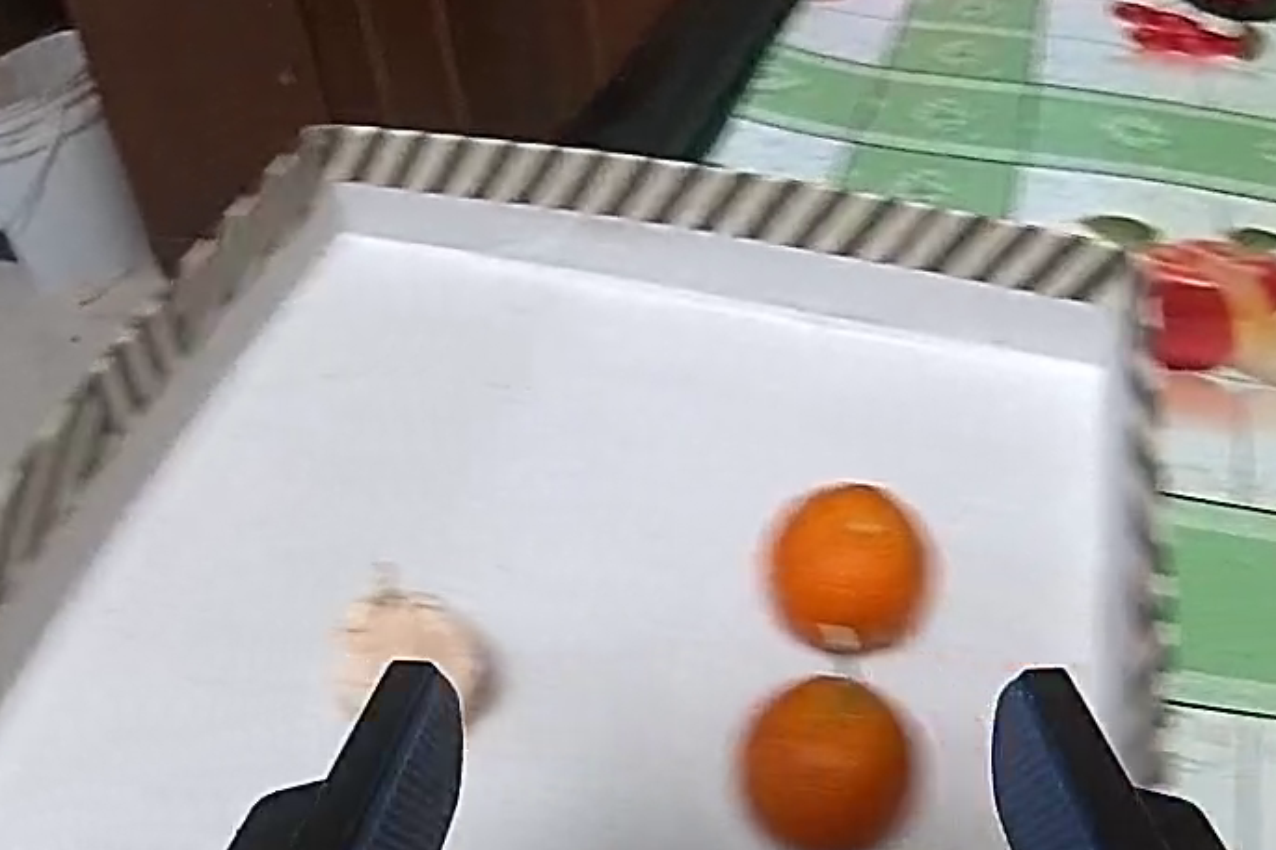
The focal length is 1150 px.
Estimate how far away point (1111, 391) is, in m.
0.267
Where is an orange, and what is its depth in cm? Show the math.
Location: (826, 763)
Edges: (737, 769), (916, 769)
Apparent size = 916 − 737 = 179 px
True size ≈ 3.0 cm
Depth = focal length × true size ÷ apparent size = 1150 × 3.0 ÷ 179 = 19.3 cm
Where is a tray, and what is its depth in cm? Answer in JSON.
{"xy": [739, 220], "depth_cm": 28.9}
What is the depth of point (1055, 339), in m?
0.284
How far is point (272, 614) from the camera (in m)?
0.227
